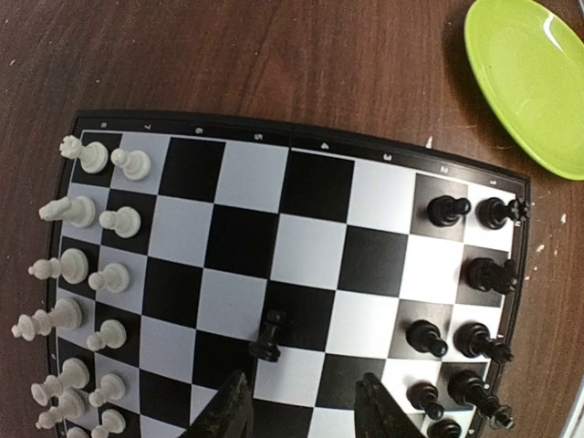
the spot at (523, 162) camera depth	0.162 metres.
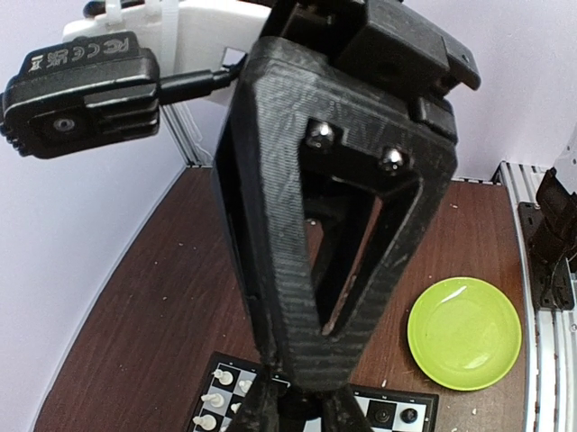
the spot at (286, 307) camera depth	0.064 metres.
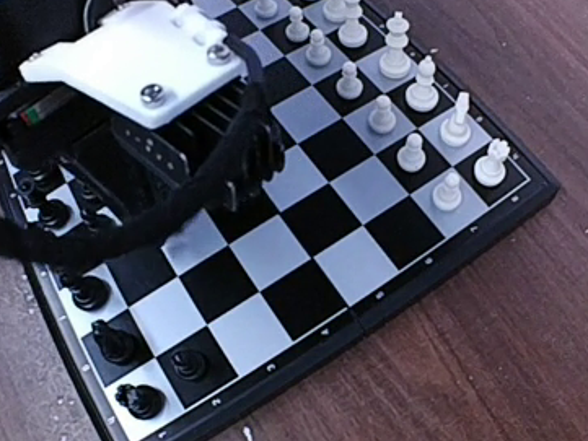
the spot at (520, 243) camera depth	0.295 metres.
